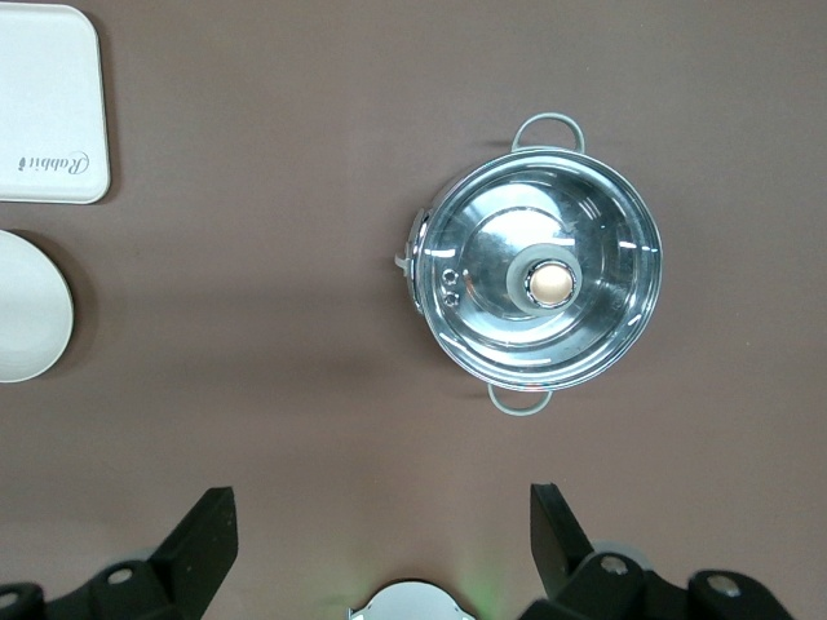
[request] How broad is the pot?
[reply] About 24.4 centimetres.
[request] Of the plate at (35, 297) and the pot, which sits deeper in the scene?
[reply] The plate.
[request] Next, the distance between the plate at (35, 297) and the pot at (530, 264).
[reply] About 61.9 centimetres.
